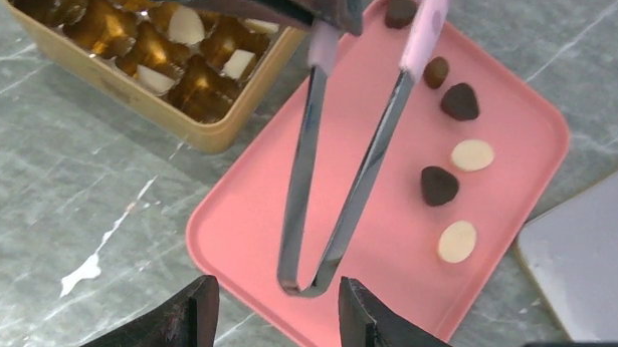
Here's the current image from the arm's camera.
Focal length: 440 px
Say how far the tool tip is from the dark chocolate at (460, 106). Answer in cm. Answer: 29.9
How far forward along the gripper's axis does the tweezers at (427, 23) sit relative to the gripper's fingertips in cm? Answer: 6.4
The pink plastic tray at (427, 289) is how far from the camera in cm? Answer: 36.0
